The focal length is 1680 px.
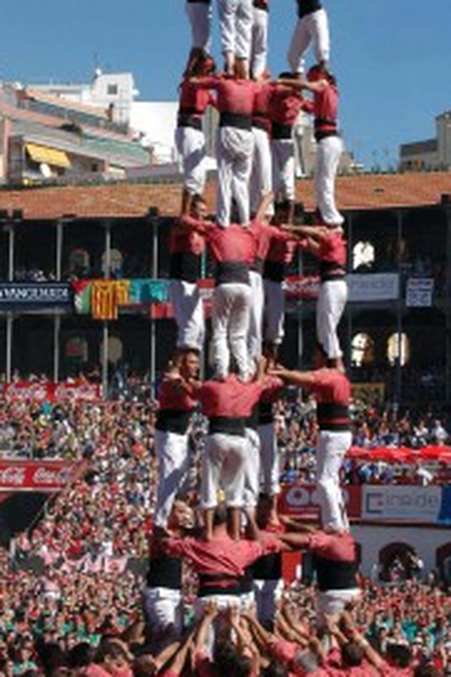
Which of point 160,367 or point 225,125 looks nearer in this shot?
point 225,125

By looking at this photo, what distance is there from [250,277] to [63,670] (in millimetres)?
4107

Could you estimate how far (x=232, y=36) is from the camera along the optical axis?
1568 cm

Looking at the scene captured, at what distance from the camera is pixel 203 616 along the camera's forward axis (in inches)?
556

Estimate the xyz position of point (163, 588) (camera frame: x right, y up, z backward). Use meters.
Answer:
(-0.55, -2.22, -15.01)

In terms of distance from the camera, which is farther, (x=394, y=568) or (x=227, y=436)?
(x=394, y=568)

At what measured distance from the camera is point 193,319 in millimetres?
15727

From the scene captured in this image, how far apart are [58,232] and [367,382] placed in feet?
34.7

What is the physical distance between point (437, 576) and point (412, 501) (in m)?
1.72

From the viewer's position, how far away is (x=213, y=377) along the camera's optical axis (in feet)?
50.5

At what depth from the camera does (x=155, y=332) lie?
172ft

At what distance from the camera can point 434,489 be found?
3422 centimetres

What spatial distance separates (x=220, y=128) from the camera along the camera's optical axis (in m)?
15.5

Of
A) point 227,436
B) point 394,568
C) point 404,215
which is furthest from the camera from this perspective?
point 404,215

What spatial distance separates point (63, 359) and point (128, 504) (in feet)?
55.3

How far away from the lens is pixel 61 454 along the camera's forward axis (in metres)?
44.1

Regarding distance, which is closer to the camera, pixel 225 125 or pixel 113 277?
pixel 225 125

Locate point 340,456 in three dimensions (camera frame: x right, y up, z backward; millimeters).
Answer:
(1095, -1130, -16185)

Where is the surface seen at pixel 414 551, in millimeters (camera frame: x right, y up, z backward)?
(3851, -4329, -34541)

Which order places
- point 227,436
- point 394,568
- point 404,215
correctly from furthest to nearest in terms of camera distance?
point 404,215, point 394,568, point 227,436

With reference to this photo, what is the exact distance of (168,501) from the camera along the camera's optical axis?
15.6 metres

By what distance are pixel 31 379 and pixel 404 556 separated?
58.1ft

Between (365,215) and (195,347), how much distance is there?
35.0 m
